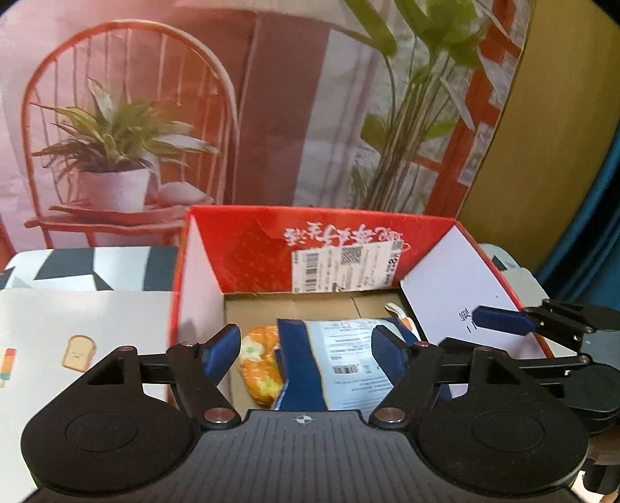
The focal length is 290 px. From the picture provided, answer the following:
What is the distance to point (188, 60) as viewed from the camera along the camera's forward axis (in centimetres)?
31.3

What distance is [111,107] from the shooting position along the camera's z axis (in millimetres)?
324

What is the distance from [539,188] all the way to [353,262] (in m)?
0.577

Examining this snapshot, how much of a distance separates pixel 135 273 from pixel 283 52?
1.220 feet

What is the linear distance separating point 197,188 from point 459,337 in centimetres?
45.4

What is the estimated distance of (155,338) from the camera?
0.899ft

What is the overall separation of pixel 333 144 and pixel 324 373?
1.231 feet

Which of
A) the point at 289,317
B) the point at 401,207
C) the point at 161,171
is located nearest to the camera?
the point at 289,317

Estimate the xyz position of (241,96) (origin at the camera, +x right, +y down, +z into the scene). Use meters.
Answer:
(-0.090, -0.241, 0.372)

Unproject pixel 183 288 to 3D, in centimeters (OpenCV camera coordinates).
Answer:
(-8.1, 2.1, 18.5)

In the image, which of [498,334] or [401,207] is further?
[401,207]

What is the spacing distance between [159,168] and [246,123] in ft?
0.534

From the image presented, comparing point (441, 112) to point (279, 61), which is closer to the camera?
point (279, 61)

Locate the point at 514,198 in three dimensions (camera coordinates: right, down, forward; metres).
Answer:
(0.513, -0.146, 0.543)

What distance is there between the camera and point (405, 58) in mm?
358

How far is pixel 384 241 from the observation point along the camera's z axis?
1.024ft

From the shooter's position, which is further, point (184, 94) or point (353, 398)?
point (184, 94)

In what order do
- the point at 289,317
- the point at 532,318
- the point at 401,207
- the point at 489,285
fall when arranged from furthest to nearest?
the point at 401,207, the point at 289,317, the point at 489,285, the point at 532,318

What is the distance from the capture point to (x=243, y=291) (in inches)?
12.63

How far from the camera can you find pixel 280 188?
0.501 meters

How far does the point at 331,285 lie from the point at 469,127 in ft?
1.421

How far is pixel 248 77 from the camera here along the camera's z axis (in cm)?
35.3

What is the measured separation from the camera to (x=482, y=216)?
0.593m
